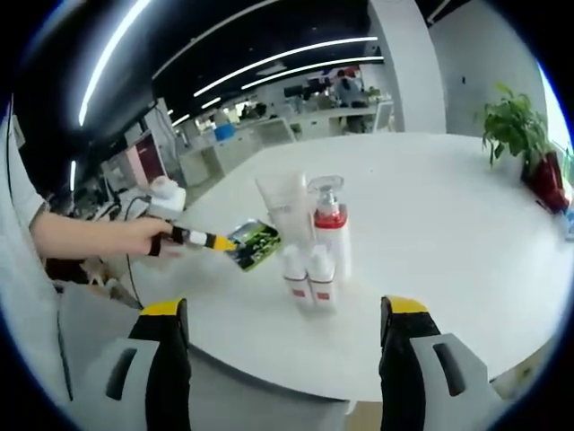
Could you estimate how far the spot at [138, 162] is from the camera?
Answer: around 0.67m
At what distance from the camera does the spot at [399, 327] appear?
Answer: around 0.07m
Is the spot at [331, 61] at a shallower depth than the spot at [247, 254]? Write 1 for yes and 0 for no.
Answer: 0
